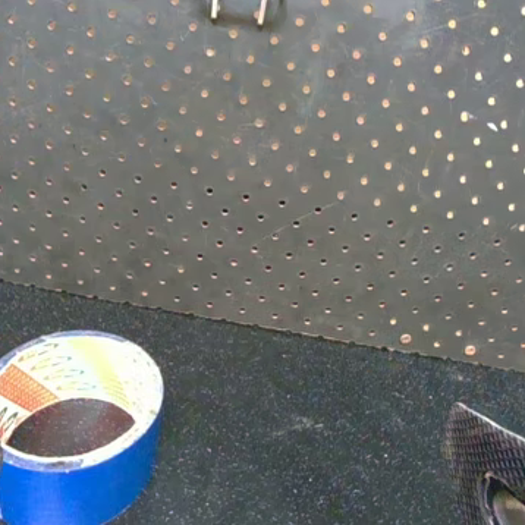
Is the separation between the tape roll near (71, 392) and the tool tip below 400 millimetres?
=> yes
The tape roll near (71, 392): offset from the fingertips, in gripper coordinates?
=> 93 millimetres to the left, 127 millimetres down, 140 millimetres forward
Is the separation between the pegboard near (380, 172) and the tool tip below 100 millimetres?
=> no
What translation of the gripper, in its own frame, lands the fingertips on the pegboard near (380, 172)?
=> 99 millimetres to the right, 22 millimetres down, 237 millimetres forward
